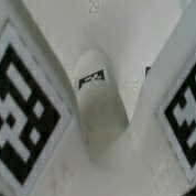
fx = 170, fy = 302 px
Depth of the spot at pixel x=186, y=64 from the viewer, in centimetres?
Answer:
about 6.2 cm
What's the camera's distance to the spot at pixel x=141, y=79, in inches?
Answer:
about 7.0 in
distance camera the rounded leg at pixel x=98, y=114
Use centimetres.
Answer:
about 8.1 cm
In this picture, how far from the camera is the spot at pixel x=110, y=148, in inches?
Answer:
about 2.6 in
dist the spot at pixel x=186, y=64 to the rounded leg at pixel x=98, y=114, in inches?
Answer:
about 1.5 in
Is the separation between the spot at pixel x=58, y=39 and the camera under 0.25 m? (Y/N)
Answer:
Y
